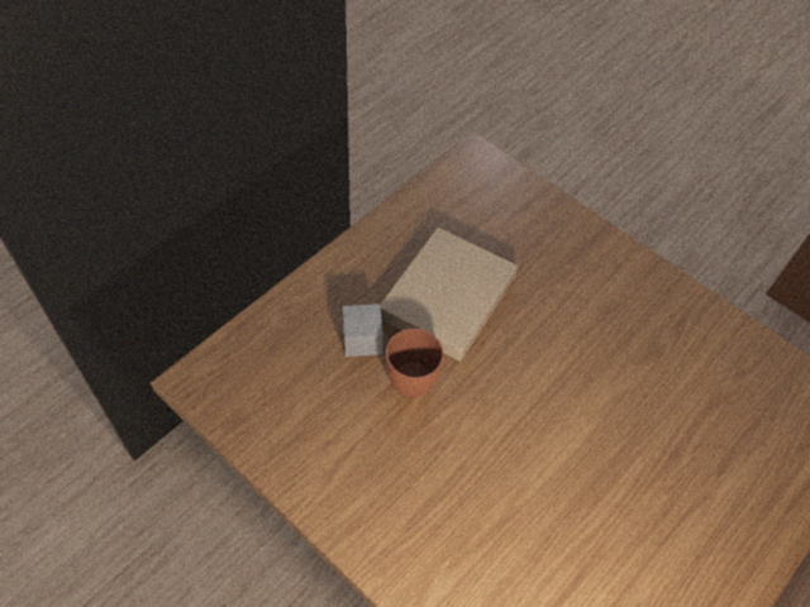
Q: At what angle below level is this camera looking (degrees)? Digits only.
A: 56
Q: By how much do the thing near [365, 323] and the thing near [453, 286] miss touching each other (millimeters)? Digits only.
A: 7
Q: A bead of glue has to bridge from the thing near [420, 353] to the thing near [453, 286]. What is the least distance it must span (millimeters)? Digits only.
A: 30
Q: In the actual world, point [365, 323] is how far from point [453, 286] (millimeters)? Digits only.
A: 161
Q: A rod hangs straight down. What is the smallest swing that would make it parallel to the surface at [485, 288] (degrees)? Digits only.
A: 90
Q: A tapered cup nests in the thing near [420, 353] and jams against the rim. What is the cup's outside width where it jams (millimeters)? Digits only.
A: 77
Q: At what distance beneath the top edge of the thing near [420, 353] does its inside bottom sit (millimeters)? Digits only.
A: 77
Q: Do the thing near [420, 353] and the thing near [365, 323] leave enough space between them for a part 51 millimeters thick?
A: no
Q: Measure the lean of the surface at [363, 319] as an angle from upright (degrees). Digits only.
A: 90
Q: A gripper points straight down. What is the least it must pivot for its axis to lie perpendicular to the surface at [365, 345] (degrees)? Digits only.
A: 90
